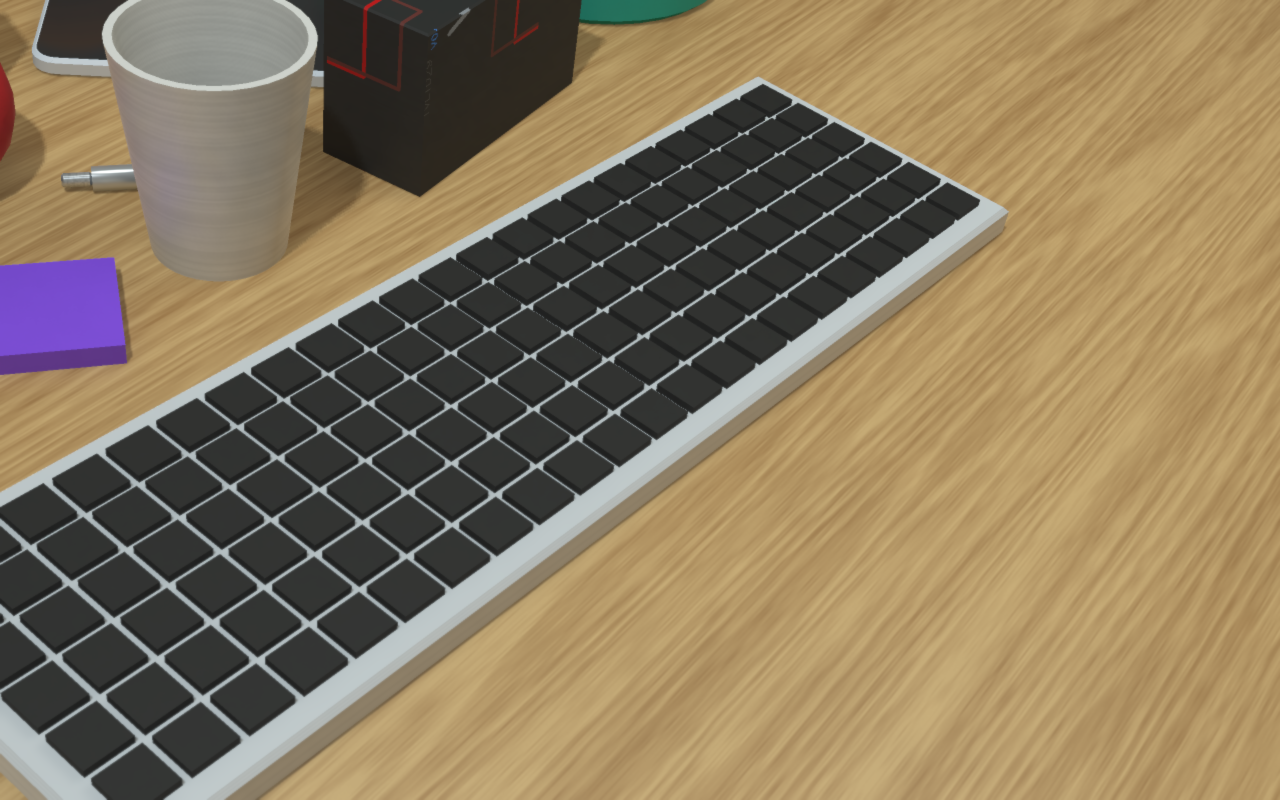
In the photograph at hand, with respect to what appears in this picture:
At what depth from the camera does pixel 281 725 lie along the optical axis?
1.500 feet

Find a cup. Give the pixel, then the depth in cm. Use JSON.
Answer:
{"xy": [213, 136], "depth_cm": 56.4}

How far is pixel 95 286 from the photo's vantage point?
0.591 metres

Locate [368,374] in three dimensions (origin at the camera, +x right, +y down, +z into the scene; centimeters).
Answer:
(-8.9, -0.8, 56.2)

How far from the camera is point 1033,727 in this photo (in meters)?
0.508

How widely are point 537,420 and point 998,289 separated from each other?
0.709ft

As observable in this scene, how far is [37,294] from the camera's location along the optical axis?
0.584 m

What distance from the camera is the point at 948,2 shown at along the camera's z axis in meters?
0.850

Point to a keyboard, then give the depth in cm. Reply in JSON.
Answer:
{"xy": [439, 448], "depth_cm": 54.1}

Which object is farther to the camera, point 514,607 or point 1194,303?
point 1194,303

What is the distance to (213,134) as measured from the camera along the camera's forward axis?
56.4 cm

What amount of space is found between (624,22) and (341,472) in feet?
1.103

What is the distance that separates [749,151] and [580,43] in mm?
124

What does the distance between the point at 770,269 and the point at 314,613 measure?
0.233 m

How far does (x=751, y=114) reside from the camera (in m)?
0.714

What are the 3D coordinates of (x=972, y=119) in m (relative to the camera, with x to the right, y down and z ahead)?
(0.150, -0.126, 0.768)

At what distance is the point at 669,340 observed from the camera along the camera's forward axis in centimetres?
59.5

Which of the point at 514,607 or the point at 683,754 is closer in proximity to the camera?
the point at 683,754

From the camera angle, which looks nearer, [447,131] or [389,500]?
[389,500]
